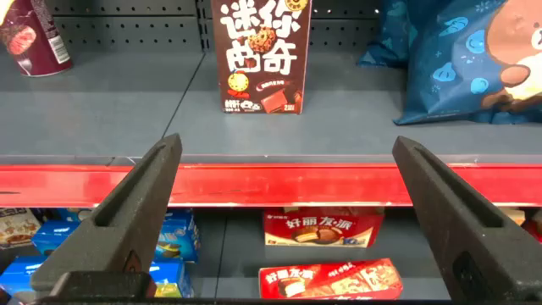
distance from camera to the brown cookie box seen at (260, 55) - 28.2 centimeters.
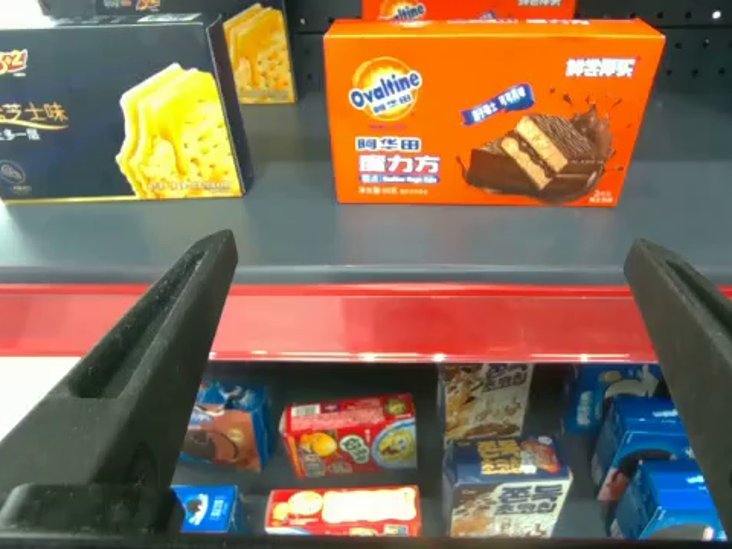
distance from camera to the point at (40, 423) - 7.5 centimeters.
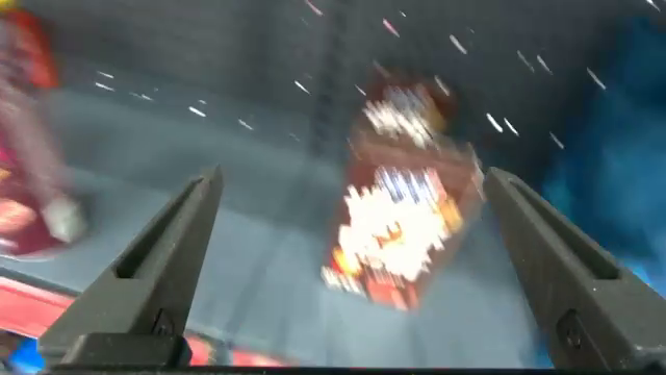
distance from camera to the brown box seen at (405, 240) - 28.2 centimeters.
